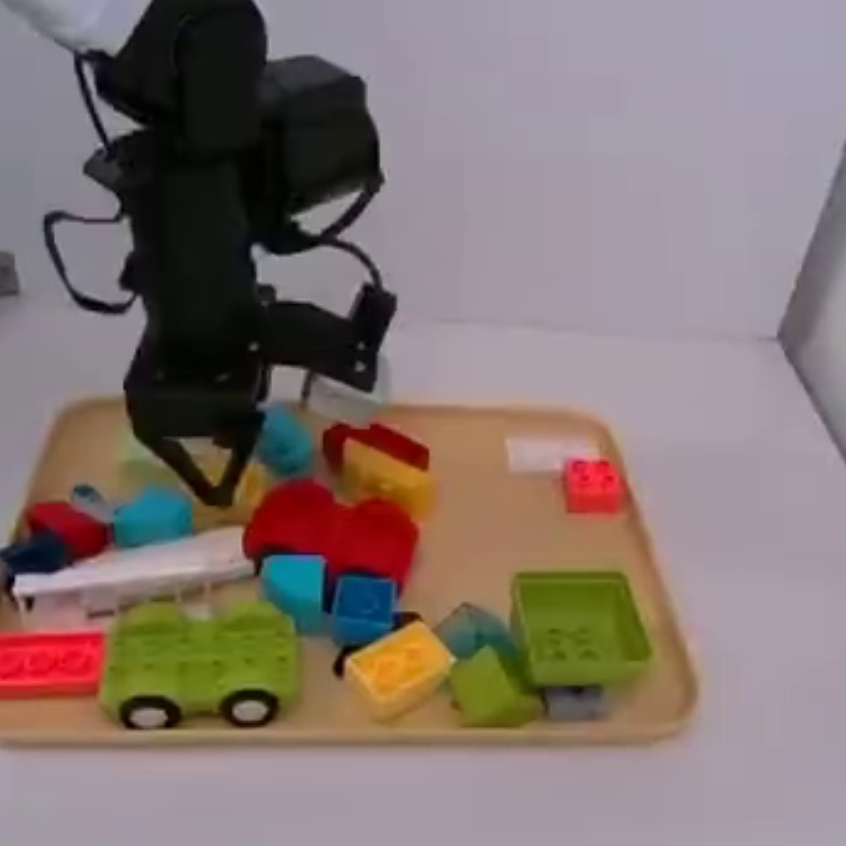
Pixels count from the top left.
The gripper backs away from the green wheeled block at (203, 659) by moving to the right.
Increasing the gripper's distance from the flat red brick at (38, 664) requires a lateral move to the right.
